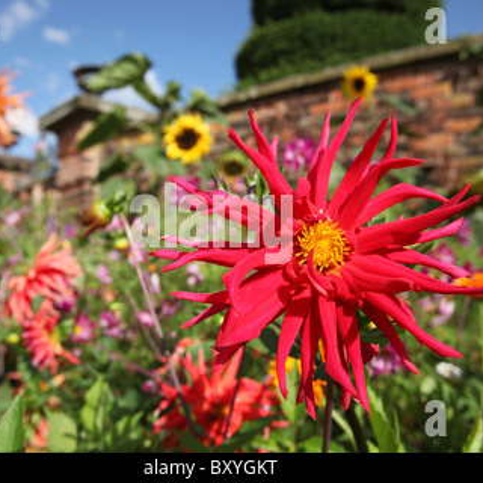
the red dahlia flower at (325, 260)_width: 0.148 metres.
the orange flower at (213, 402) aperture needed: 0.092 metres.
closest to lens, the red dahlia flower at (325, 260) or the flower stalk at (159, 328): The red dahlia flower.
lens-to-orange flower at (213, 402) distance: 0.428 metres.
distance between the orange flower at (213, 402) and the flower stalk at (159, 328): 0.096 metres.
